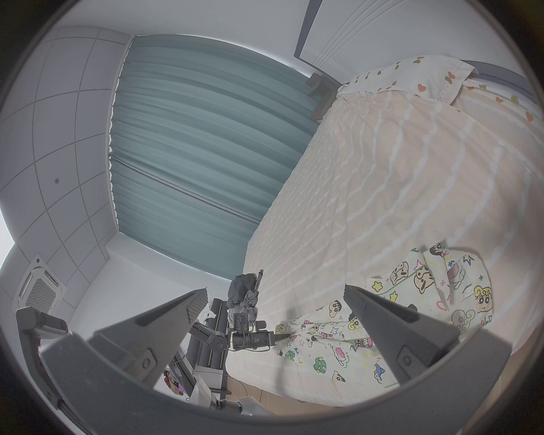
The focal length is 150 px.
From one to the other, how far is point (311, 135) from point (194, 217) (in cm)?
183.5

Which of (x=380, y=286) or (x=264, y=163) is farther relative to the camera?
(x=264, y=163)

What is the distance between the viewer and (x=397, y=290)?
7.89 inches

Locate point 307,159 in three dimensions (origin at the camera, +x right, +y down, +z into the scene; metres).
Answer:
(0.274, -0.440, 1.046)

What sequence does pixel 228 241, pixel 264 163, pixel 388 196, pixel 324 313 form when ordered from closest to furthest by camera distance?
1. pixel 388 196
2. pixel 324 313
3. pixel 264 163
4. pixel 228 241

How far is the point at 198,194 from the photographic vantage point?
5.745 feet

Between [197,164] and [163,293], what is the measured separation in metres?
2.132

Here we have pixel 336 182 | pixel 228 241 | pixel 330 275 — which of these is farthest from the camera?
pixel 228 241

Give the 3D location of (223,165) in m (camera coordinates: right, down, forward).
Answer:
(-0.548, -0.593, 1.561)

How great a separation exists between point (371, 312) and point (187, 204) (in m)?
2.137

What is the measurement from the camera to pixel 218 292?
96.00 inches

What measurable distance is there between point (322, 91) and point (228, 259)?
2.578 meters

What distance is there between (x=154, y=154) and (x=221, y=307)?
2571mm

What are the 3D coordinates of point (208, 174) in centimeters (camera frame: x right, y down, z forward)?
(-74.6, -51.1, 161.4)

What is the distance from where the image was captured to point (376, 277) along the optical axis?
27.5 centimetres

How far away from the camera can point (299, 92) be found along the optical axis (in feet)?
3.852

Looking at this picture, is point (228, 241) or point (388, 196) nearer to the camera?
point (388, 196)

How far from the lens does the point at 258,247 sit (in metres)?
1.362

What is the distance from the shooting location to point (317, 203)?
0.671m

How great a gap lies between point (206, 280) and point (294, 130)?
276.4 centimetres

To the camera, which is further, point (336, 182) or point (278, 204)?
point (278, 204)

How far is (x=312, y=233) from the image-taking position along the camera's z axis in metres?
0.610

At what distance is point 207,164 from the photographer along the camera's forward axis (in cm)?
154.9
